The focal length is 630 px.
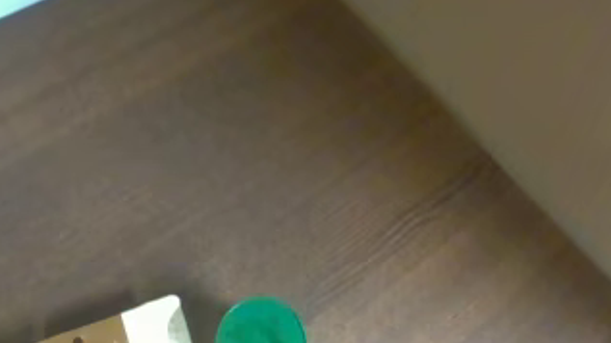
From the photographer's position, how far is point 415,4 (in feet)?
2.114

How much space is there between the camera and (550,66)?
0.558 metres

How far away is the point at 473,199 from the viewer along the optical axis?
25.13 inches

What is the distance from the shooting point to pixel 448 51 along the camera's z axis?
0.643 meters

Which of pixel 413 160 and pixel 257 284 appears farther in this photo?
pixel 413 160

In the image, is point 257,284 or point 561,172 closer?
point 257,284

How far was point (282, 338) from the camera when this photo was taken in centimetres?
45.2

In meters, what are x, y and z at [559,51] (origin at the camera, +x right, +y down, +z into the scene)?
(0.220, -0.104, 0.542)

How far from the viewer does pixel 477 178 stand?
2.134 ft

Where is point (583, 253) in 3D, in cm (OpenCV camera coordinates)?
(28.2, 8.3, 63.5)

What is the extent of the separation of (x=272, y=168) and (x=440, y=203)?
0.172 m

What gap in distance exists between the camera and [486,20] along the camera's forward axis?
58.5 cm

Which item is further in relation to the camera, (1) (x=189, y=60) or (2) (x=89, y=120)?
(1) (x=189, y=60)

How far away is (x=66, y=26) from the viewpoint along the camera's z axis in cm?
63.3

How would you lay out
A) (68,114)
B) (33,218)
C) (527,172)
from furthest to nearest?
(527,172), (68,114), (33,218)

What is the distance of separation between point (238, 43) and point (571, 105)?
336mm

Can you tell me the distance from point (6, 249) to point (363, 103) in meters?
0.370

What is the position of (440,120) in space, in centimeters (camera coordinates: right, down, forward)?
(14.5, -5.5, 67.5)

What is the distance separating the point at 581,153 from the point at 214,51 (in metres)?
0.375

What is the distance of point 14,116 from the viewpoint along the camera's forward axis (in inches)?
22.77

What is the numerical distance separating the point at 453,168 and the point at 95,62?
0.379 meters

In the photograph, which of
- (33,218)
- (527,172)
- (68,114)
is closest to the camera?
(33,218)

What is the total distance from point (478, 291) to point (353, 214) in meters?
0.139
